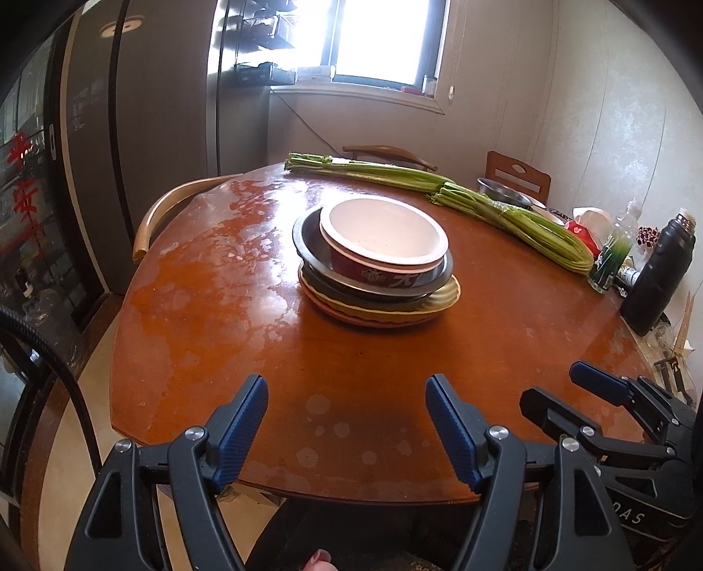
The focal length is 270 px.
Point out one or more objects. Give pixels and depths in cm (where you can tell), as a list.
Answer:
- metal basin [307, 245]: 21.5 cm
- lowest plates [387, 314]: 20.3 cm
- top bowl [382, 237]: 25.5 cm
- steel bowl [503, 190]
- black flask [659, 272]
- sunlit window [377, 39]

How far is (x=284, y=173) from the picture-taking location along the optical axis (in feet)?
1.917

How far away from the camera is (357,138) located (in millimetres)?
1215

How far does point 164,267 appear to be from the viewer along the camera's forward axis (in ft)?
0.892

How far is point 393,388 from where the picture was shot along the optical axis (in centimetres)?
20.2

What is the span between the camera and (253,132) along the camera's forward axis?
990 millimetres

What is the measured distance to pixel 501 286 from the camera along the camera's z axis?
0.339 metres

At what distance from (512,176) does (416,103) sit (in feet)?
2.031

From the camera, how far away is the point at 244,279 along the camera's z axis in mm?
275

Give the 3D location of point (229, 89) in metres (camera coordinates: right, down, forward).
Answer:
(-0.423, -0.771, 0.652)

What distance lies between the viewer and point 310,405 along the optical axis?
0.183 meters

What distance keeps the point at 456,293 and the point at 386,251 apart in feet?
0.255

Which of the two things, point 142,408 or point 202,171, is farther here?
point 202,171

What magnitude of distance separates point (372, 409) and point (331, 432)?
0.035 metres

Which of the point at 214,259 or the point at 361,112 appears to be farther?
the point at 361,112

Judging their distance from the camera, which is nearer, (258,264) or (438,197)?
(258,264)

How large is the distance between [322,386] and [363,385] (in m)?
0.031

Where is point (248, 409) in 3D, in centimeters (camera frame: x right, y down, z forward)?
(-3.8, 3.8, 9.1)
